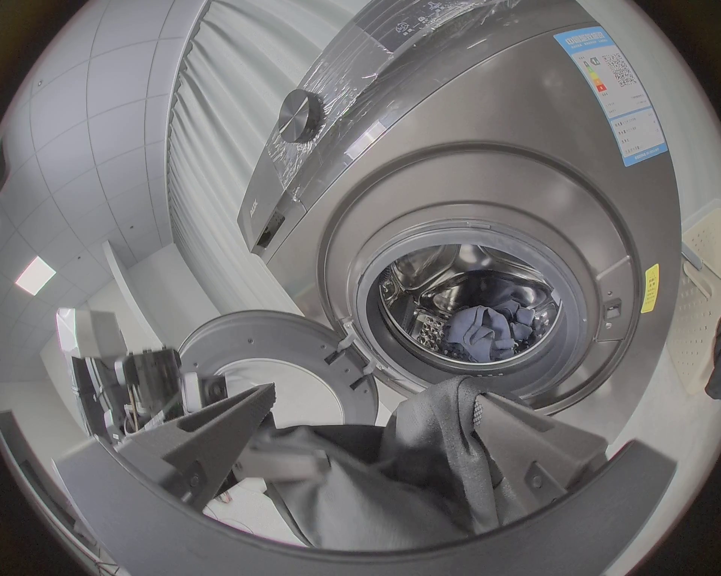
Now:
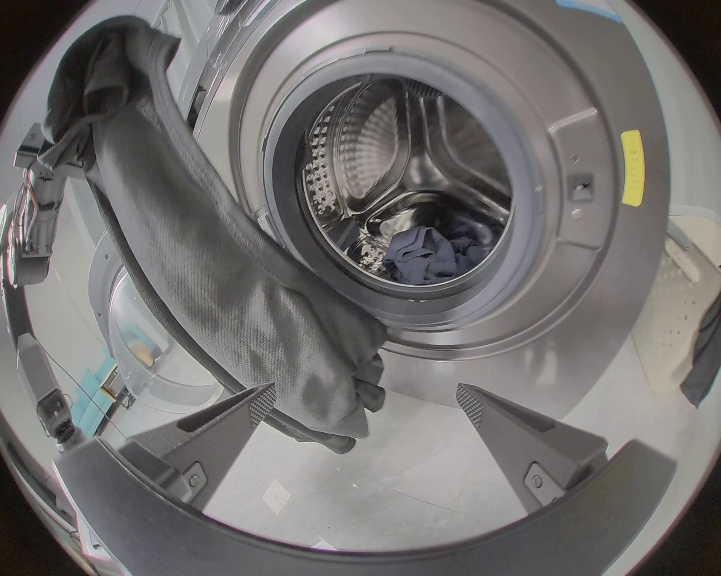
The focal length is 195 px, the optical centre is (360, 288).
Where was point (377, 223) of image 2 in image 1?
[431, 296]
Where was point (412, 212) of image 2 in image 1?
[462, 284]
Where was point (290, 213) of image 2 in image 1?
[375, 321]
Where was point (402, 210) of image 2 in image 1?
[454, 286]
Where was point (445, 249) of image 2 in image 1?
[501, 323]
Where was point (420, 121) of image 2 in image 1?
hidden
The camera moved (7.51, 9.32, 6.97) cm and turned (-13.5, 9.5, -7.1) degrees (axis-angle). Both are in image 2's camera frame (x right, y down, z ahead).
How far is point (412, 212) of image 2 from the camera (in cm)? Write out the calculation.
In image 1: (462, 284)
Lens distortion: too large to triangulate
Estimated depth ≈ 48.1 cm
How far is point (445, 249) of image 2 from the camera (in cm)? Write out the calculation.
In image 1: (501, 323)
Lens distortion: too large to triangulate
Estimated depth ≈ 36.9 cm
